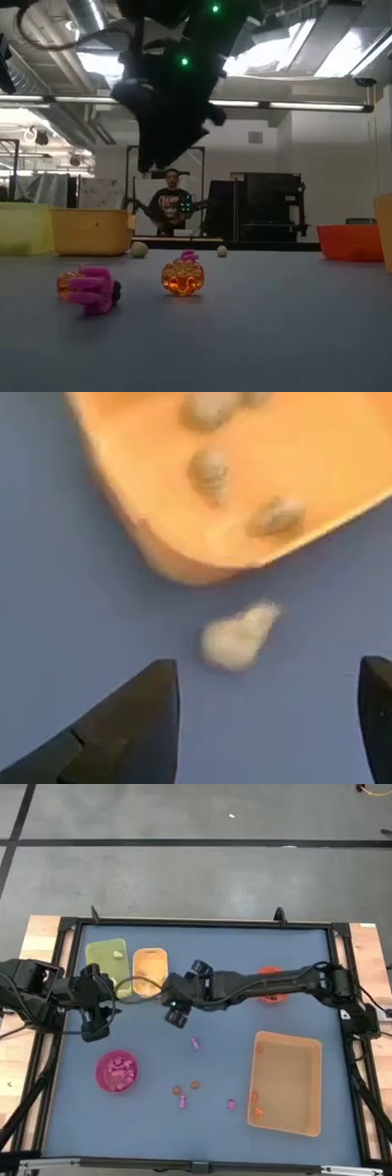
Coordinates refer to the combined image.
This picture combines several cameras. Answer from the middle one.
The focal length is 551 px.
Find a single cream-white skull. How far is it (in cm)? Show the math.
Pixel: (241, 635)
Edge pixels: (217, 666), (250, 605)
Size in the image = sqrt((250 - 217)^2 + (666 - 605)^2) = 69 px
Real size ≈ 2.7 cm
Distance from the camera = focal length * real size / size in the image = 551 * 2.7 / 69 = 21.6 cm
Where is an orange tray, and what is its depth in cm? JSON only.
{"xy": [335, 467], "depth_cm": 25.9}
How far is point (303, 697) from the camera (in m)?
0.229
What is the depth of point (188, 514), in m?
0.236
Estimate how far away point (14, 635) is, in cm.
20.9
